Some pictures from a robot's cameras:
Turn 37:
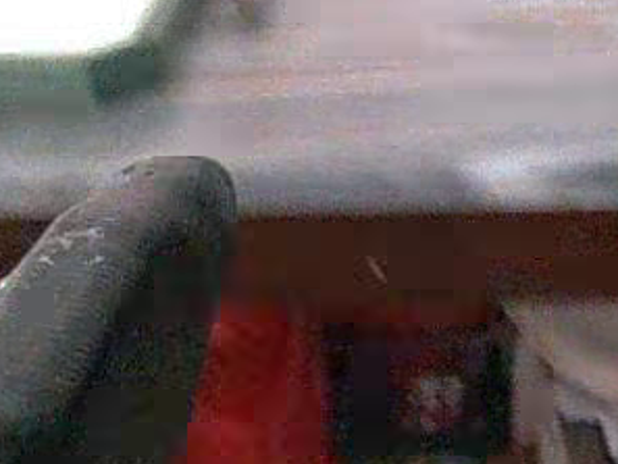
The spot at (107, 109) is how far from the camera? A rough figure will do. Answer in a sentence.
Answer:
The estimated depth of the spot at (107, 109) from the camera is 31 centimeters.
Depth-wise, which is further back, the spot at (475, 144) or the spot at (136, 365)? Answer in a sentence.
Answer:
As for the spot at (475, 144) and the spot at (136, 365), the farther away is the spot at (475, 144).
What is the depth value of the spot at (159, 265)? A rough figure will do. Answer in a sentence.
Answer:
Relative to the camera, the spot at (159, 265) sits at a depth of 8 centimeters.
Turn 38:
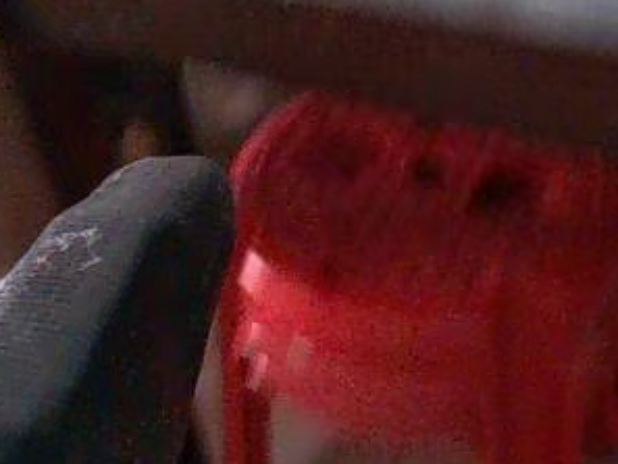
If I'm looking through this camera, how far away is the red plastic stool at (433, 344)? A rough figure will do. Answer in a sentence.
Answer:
The red plastic stool at (433, 344) appears at a camera distance of 48 centimeters.
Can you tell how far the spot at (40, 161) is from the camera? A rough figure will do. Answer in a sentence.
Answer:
The spot at (40, 161) is at a depth of 49 centimeters.
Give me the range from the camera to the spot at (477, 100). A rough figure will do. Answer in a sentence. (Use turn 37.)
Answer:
The spot at (477, 100) sits 29 centimeters from the camera.
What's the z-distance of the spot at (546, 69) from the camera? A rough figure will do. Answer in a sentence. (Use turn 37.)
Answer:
The distance between the lens and the spot at (546, 69) is 31 centimeters.
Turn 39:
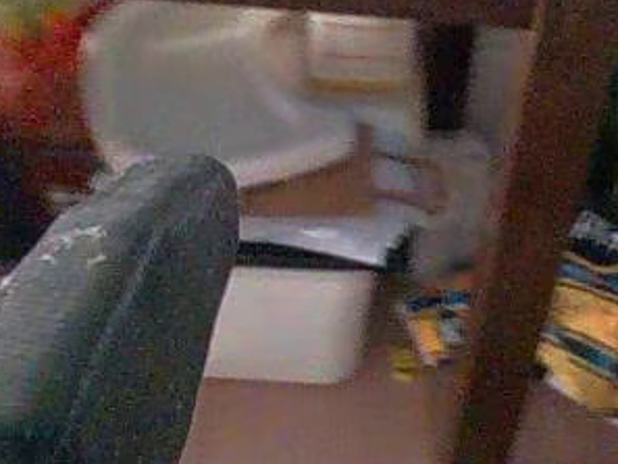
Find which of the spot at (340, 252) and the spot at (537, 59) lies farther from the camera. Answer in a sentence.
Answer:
Measured from the camera, the farther of the spot at (340, 252) and the spot at (537, 59) is the spot at (340, 252).
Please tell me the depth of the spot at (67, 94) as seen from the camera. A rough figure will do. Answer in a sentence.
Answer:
The depth of the spot at (67, 94) is 110 centimeters.
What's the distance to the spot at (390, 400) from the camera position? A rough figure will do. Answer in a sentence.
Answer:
The distance from the camera to the spot at (390, 400) is 105 centimeters.
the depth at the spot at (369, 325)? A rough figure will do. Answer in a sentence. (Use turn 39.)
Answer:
Relative to the camera, the spot at (369, 325) sits at a depth of 113 centimeters.
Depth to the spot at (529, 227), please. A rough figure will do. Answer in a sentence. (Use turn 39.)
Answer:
The camera's distance to the spot at (529, 227) comes out to 63 centimeters.
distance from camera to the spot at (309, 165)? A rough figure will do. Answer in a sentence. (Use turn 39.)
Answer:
The spot at (309, 165) is at a depth of 97 centimeters.
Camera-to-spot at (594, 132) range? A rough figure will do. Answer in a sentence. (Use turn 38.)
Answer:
In camera coordinates, the spot at (594, 132) has a depth of 29 centimeters.
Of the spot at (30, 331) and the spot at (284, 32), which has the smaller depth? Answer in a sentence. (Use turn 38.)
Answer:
The nearer to the camera, of the spot at (30, 331) and the spot at (284, 32), is the spot at (30, 331).
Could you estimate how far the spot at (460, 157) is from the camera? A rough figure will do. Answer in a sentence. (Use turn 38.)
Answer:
In camera coordinates, the spot at (460, 157) has a depth of 57 centimeters.
